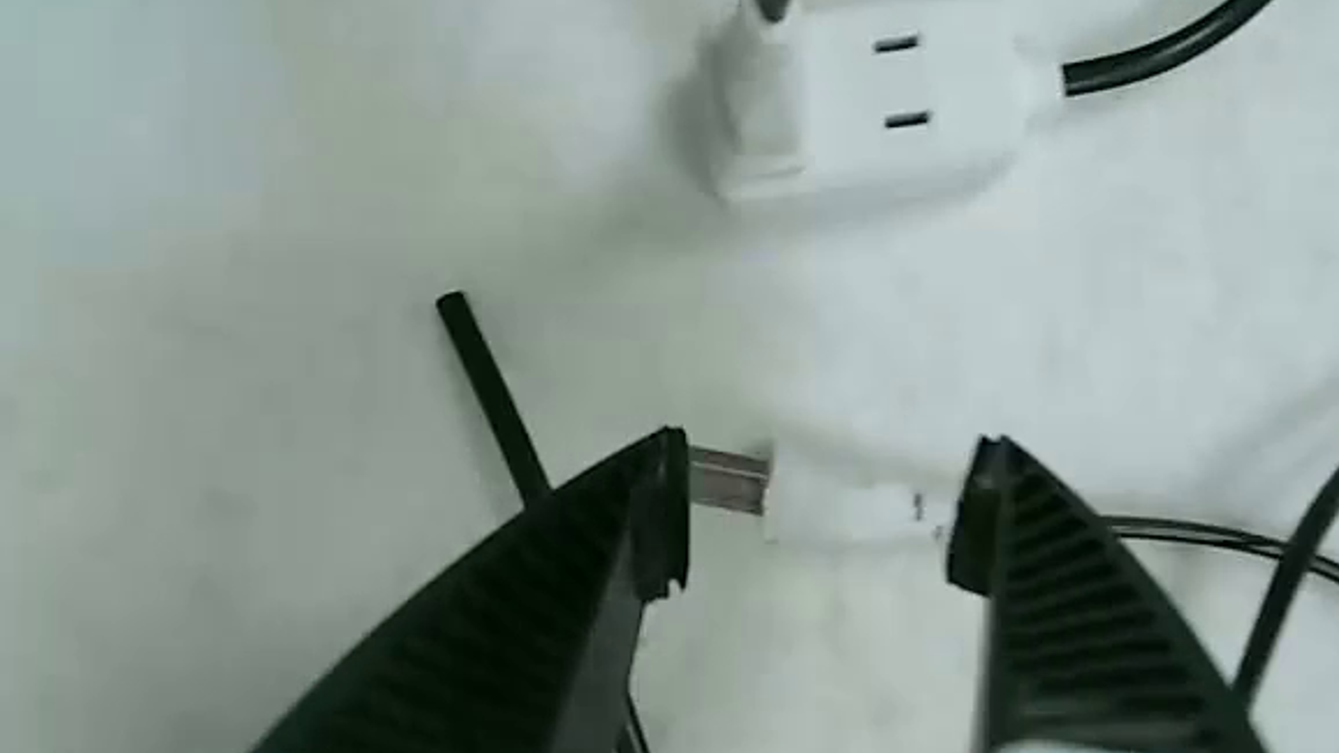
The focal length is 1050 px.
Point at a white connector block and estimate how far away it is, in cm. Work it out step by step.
Pixel: (904, 98)
Edges: (881, 4), (887, 201)
Apparent size = sqrt((887 - 881)^2 + (201 - 4)^2) = 197 px
Real size ≈ 3.2 cm
Distance from the camera = focal length * real size / apparent size = 1050 * 3.2 / 197 = 17.1 cm
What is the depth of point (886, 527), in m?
0.179
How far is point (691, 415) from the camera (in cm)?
18.5
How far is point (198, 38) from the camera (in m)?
0.204
